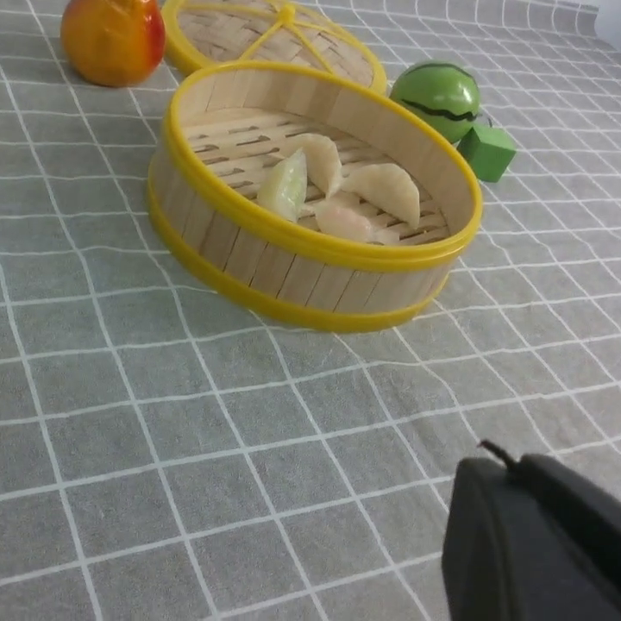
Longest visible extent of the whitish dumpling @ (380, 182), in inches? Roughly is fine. ~2 inches
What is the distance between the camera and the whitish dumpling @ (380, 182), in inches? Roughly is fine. ~22 inches
